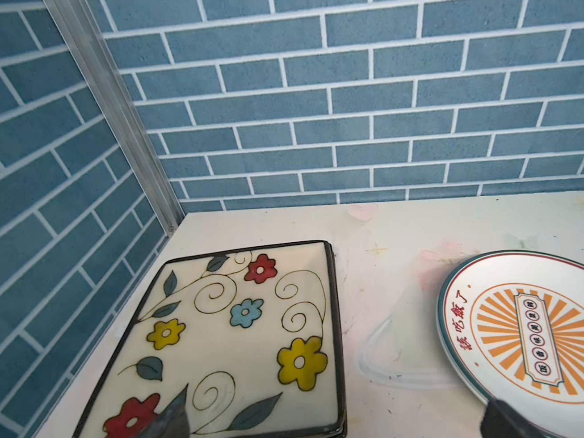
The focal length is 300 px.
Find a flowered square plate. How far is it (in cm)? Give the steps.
Position in the image: (234, 328)
Endpoints: (107, 366), (341, 347)
Size in the image = √((341 − 107)² + (366 − 347)²) = 235 px
True size ≈ 23.9 cm
Depth = focal length × true size / size in the image = 300 × 23.9 / 235 = 30.5 cm
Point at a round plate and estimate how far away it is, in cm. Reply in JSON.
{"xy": [556, 341], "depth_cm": 29.2}
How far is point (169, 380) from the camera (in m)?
0.29
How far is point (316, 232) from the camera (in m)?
0.46
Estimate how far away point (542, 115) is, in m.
0.44
